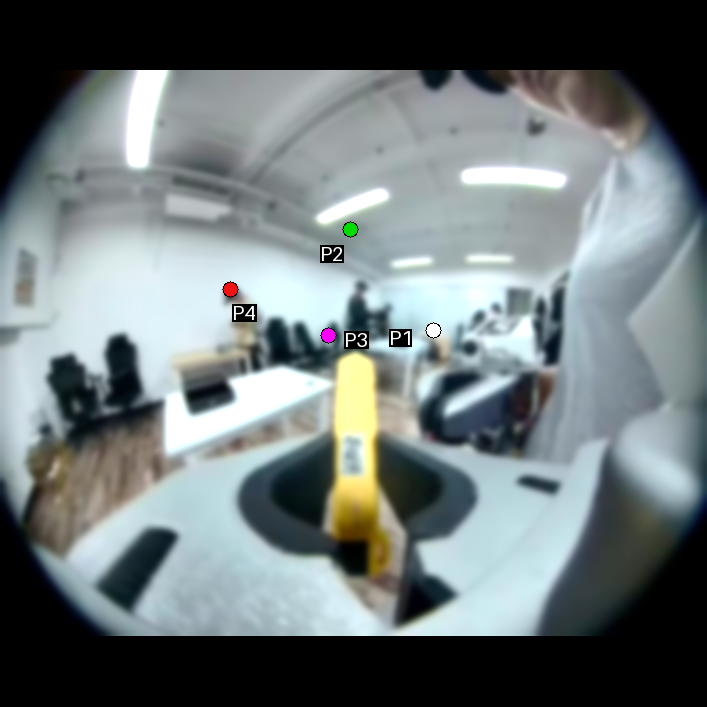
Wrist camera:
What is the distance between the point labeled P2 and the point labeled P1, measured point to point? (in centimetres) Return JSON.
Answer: {"estimate_cm": 424}
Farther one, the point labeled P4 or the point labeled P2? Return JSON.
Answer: {"estimate": "point labeled P2"}
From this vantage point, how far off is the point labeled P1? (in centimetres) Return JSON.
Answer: {"estimate_cm": 559}
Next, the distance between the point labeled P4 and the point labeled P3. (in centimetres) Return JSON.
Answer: {"estimate_cm": 300}
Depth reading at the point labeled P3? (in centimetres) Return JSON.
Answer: {"estimate_cm": 479}
